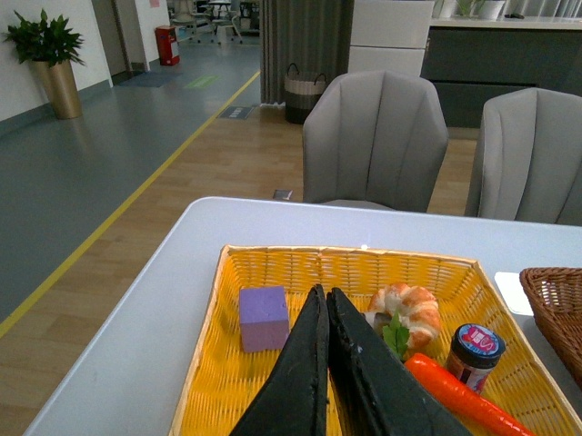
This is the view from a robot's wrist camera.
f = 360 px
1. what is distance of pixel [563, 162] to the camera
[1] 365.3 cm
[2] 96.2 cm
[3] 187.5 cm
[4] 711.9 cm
[2] 96.2 cm
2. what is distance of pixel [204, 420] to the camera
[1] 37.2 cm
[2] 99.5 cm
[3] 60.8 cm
[1] 37.2 cm
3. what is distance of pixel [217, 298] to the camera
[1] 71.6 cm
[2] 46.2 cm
[2] 46.2 cm
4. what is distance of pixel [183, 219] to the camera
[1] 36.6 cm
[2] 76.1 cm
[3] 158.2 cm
[2] 76.1 cm
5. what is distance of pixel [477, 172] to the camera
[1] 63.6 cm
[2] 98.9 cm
[2] 98.9 cm
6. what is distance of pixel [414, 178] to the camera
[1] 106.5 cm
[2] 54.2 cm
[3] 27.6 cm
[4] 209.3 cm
[1] 106.5 cm
